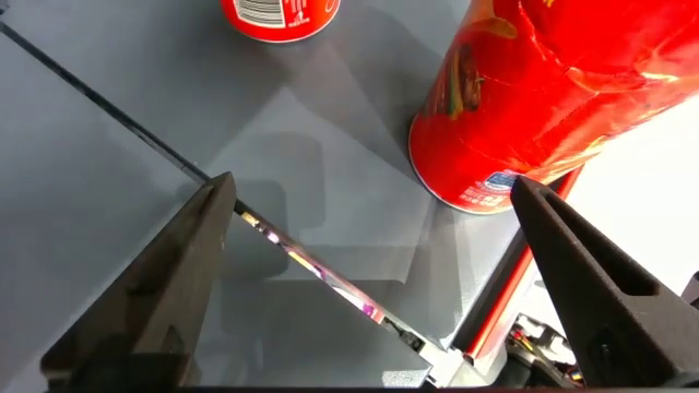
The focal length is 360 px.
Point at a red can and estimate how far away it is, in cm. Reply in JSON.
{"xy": [275, 21], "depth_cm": 17.2}
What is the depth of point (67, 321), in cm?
14.3
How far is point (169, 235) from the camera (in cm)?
9.0
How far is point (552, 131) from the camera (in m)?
0.10
